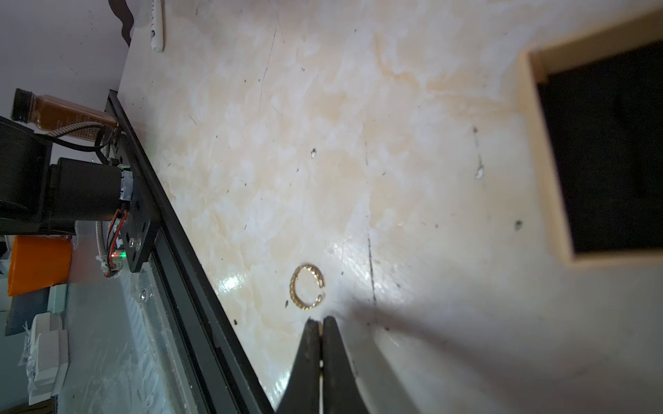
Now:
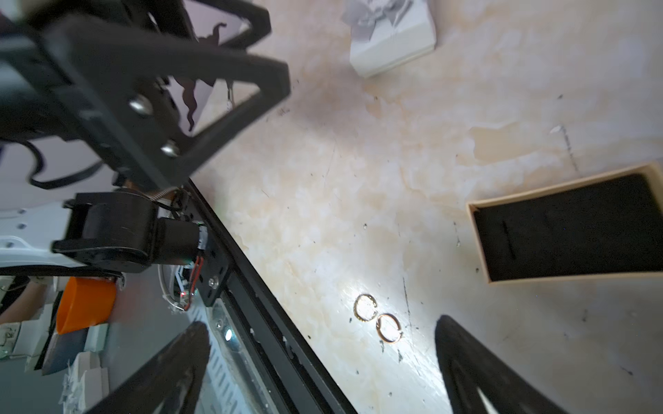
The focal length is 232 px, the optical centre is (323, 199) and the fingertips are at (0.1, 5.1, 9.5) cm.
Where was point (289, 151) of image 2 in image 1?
[219, 52]
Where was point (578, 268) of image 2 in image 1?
out of view
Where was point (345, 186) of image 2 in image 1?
[288, 90]
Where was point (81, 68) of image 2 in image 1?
out of view
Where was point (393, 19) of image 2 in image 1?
out of view
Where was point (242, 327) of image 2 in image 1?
[167, 301]
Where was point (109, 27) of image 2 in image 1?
out of view
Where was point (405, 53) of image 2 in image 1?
out of view
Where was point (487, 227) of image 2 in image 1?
[569, 118]
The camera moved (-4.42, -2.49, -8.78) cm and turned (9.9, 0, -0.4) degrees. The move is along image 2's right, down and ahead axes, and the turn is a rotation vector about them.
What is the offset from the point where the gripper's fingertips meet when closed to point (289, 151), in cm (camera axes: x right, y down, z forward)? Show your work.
Same point in image 1: (219, 52)
Lens distortion: small
With the camera's turn undone = (219, 52) rotated by (-9.9, 0, 0.4) degrees = (229, 102)
Parallax in x = 229 − 289 = -60 px
Pixels from centre = 229 − 323 = -94 px
Depth = (focal length × move right − pixels from centre × move ahead) ÷ parallax = (232 × (-4.42) − (-94) × (-8.78)) ÷ (-60) = (-1025.44 − 825.32) ÷ (-60) = -1850.76 ÷ (-60) = 30.8 cm
Right of the camera ≈ -4.5 cm
Down from the camera ≈ -5.9 cm
From the fingertips = (right, down, depth) − fingertips = (-4.5, -5.9, 30.8) − (0.1, 5.1, 9.5) = (-4.6, -11.0, 21.3) cm
Is that point where the fingertips would close? no
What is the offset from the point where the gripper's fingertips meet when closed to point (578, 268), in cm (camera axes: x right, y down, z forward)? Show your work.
Same point in image 1: out of view, so can't triangulate
Depth ≈ 12.1 cm
Right of the camera ≈ 13.4 cm
Down from the camera ≈ 3.4 cm
From the fingertips = (right, down, depth) − fingertips = (13.4, 3.4, 12.1) − (0.1, 5.1, 9.5) = (13.3, -1.7, 2.6) cm
Is that point where the fingertips would close? no
